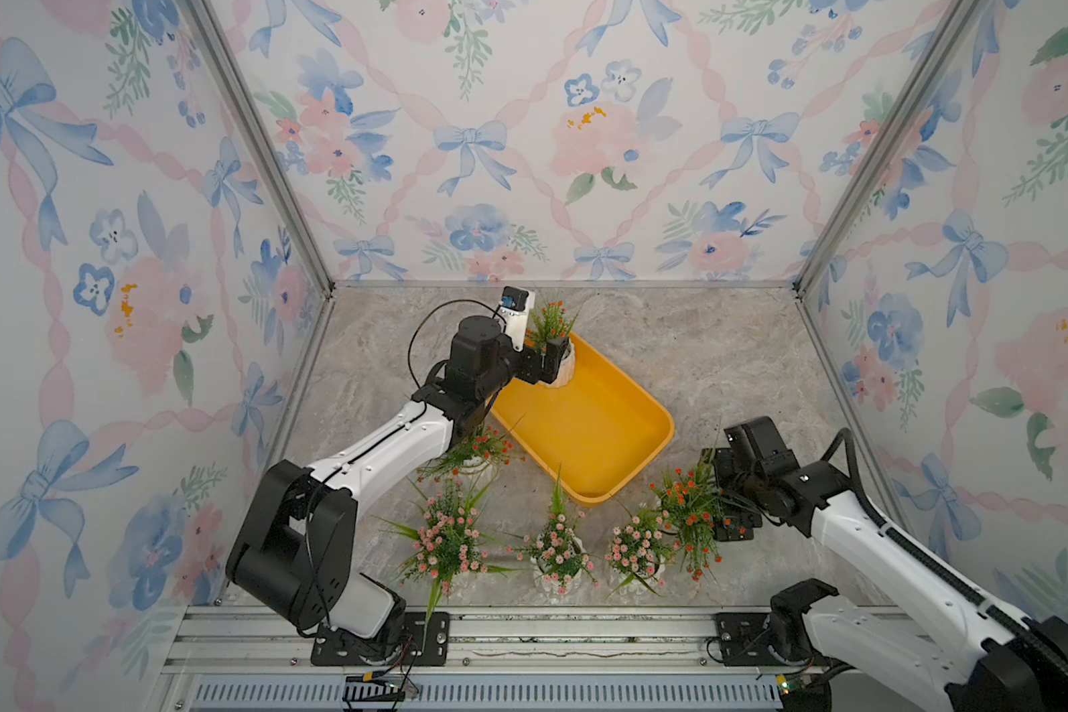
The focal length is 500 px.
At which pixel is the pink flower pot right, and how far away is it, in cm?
(638, 553), 70.0 cm
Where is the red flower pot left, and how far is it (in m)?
(473, 463), 0.875 m
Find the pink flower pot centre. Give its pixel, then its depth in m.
(559, 558), 0.687 m
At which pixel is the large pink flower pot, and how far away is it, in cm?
(449, 543), 69.3 cm
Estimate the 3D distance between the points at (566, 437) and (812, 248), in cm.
74.7
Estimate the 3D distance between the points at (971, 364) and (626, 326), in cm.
60.4
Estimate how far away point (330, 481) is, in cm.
46.8
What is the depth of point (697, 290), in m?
1.224
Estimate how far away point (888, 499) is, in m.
0.941
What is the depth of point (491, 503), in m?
0.900
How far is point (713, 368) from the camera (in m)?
1.080
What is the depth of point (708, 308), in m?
1.185
